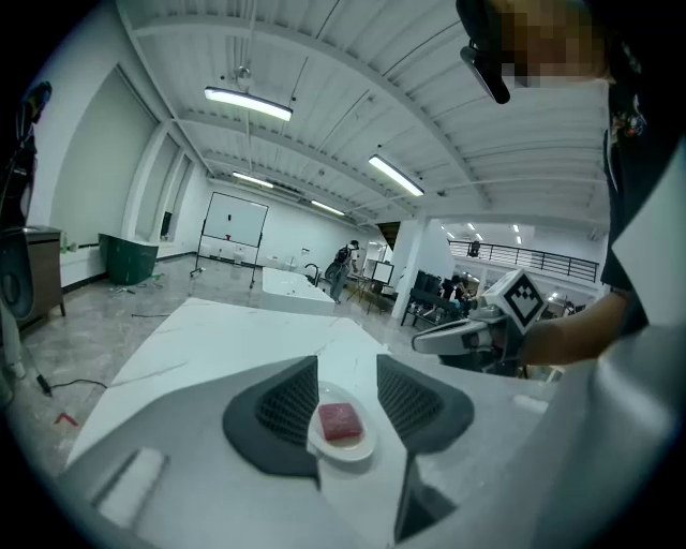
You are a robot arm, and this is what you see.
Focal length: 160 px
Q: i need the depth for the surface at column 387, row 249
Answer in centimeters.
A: The surface at column 387, row 249 sits about 472.0 cm away.
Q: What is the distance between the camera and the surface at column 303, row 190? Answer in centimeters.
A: Maybe 431.5 cm.
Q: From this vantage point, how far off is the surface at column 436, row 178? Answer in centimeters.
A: Depth: 248.4 cm.
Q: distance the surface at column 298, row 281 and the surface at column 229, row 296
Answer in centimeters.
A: 134.3 cm or so.
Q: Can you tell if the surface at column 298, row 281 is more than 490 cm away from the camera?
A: No.
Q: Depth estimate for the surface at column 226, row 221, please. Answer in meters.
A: Maybe 2.859 m.
